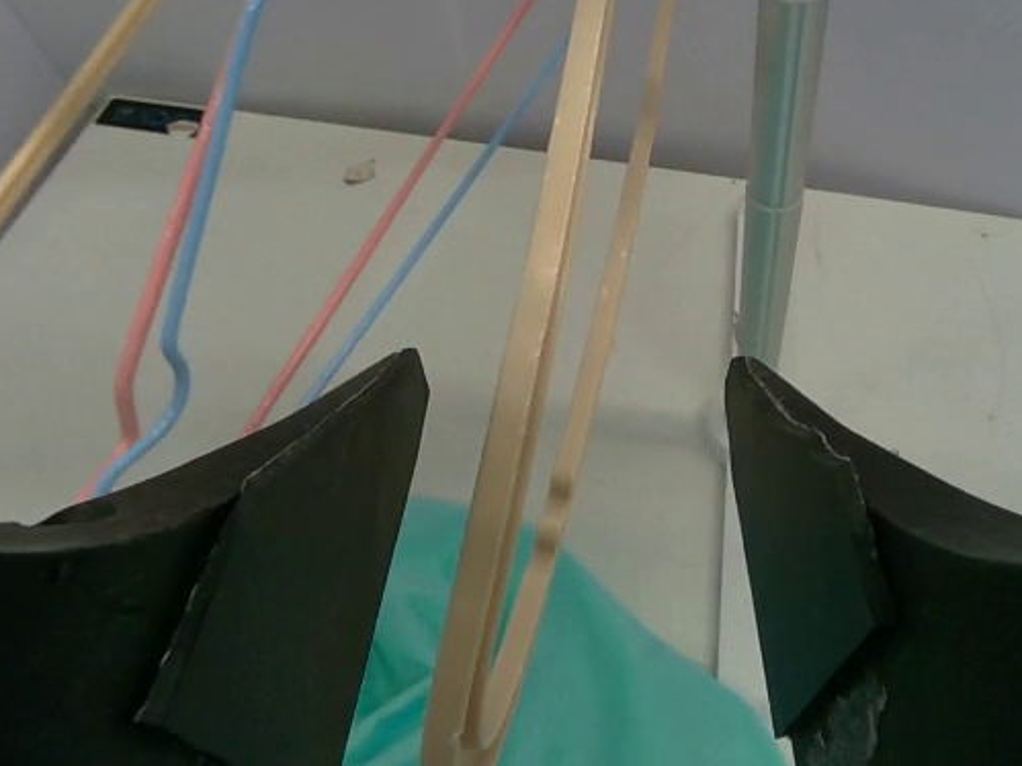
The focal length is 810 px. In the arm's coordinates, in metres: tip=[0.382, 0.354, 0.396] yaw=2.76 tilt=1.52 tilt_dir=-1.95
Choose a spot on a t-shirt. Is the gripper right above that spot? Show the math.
T-shirt: at (605, 705)
Spot straight below the gripper: (570, 375)
Error right in the picture: about -0.012 m (measured parallel to the ground, though from here the point appears right of the landing spot)
Error up in the picture: about -0.005 m
Picture right, in the arm's axes = (cos(yaw), sin(yaw)) = (cos(2.76), sin(2.76)) = (-0.928, 0.372)
Picture up, in the arm's axes = (-sin(yaw), cos(yaw)) = (-0.372, -0.928)
Move = error right * picture right + error up * picture up = -0.012 * (-0.928, 0.372) + (-0.005) * (-0.372, -0.928) = (0.013, 0.000) m
Target = tip + move = (0.382, 0.354) + (0.013, 0.000) = (0.395, 0.354) m
Distance to move = sqrt(0.013^2 + 0.000^2) = 0.013 m
Lined up (within 0.02 m)? 0.013 < 0.02, so yes
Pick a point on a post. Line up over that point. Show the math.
Post: at (789, 91)
Spot straight below the gripper: (570, 375)
Error right in the picture: about 0.065 m
Error up in the picture: about 0.136 m
Picture right, in the arm's axes = (cos(yaw), sin(yaw)) = (cos(2.76), sin(2.76)) = (-0.928, 0.372)
Picture up, in the arm's axes = (-sin(yaw), cos(yaw)) = (-0.372, -0.928)
Move = error right * picture right + error up * picture up = 0.065 * (-0.928, 0.372) + 0.136 * (-0.372, -0.928) = (-0.111, -0.102) m
Target = tip + move = (0.382, 0.354) + (-0.111, -0.102) = (0.271, 0.252) m
Distance to move = sqrt((-0.111)^2 + (-0.102)^2) = 0.151 m
Already lined up (within 0.02 m)? 0.151 >= 0.02, so no
